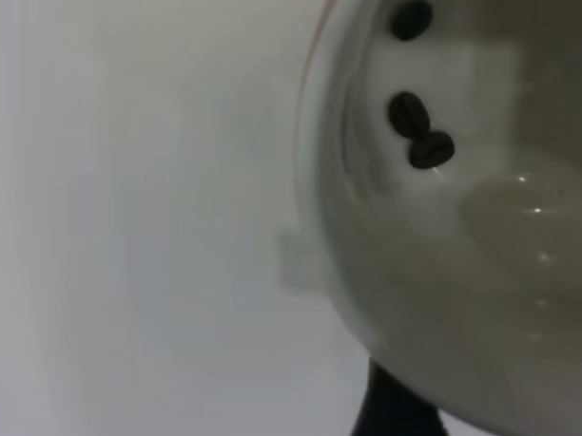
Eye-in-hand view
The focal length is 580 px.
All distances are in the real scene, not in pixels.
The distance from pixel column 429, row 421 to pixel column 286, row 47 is 117 mm.
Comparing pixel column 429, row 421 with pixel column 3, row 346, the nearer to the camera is pixel column 429, row 421.
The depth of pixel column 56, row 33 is 197 mm.
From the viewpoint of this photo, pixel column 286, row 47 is 170 mm away.
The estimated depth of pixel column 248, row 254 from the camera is 199 mm.
